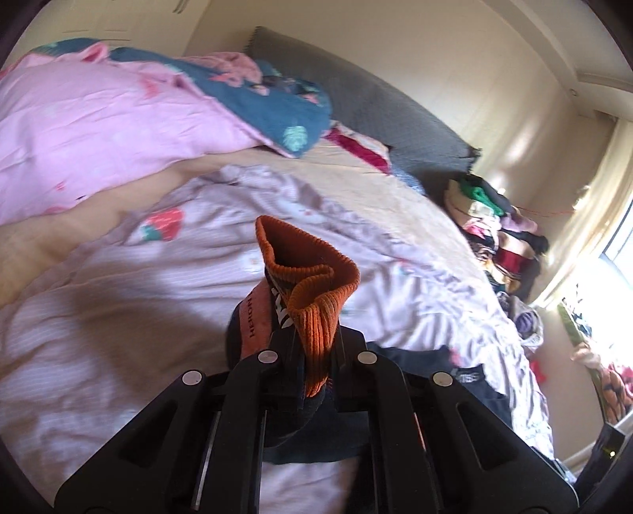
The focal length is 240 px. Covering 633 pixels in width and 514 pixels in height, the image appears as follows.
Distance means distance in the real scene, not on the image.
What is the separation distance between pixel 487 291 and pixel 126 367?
113.8 centimetres

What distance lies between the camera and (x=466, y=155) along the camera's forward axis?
168.2 cm

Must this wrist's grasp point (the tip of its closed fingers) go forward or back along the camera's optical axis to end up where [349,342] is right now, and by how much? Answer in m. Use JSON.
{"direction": "back", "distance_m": 0.045}

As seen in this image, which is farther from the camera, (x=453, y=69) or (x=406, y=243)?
(x=453, y=69)

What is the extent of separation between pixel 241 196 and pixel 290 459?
0.403 m

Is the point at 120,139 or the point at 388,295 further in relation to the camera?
the point at 388,295

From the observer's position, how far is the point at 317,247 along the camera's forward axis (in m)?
0.127

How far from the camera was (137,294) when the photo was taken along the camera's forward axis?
8.10 inches

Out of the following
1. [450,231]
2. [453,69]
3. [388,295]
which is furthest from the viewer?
[453,69]

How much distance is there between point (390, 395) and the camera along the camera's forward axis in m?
0.057

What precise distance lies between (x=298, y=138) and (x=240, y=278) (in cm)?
64.6

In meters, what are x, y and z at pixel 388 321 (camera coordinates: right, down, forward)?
(0.123, 0.118, 0.391)

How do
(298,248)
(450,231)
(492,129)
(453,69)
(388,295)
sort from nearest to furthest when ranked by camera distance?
(298,248) < (388,295) < (450,231) < (453,69) < (492,129)

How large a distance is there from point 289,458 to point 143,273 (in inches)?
9.58

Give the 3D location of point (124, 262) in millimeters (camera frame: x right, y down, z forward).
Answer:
(-221, 12, 218)

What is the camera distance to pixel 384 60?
4.972ft

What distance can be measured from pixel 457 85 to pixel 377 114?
2.934 ft

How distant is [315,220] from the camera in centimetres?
47.6

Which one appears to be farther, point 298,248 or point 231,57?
point 231,57

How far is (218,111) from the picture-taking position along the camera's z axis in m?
0.497

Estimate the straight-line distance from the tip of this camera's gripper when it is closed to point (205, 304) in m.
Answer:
0.172

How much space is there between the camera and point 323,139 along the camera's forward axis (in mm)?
1376

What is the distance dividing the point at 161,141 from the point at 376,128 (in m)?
1.684

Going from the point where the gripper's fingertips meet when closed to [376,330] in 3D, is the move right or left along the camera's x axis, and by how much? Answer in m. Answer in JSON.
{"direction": "right", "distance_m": 0.094}

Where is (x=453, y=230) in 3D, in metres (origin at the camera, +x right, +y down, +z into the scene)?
(0.846, -0.132, 1.327)

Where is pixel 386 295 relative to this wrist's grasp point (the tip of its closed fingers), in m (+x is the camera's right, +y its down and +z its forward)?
(0.131, 0.045, 0.304)

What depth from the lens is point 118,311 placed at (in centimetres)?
18.2
